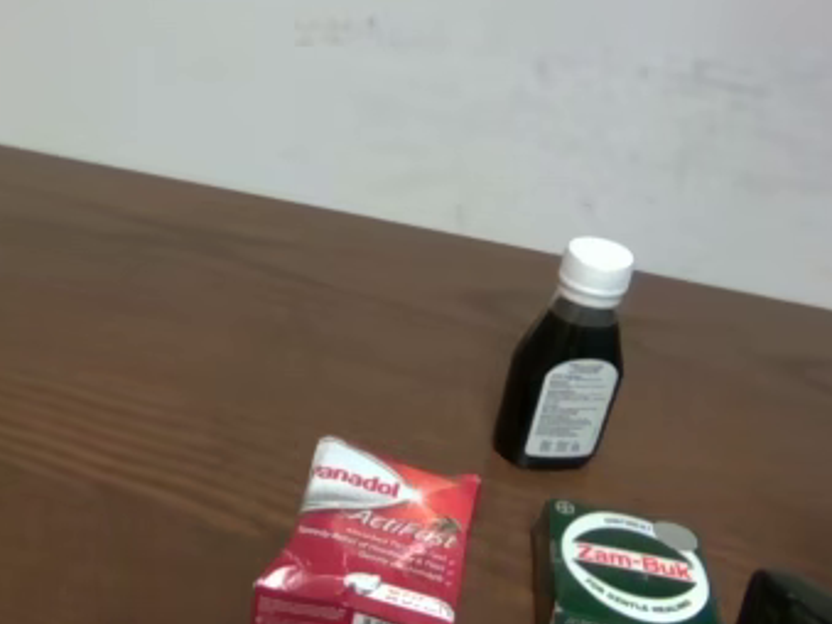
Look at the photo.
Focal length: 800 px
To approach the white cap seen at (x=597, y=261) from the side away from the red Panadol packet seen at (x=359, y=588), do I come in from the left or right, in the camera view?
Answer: right
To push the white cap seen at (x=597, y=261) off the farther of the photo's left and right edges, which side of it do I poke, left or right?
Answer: right
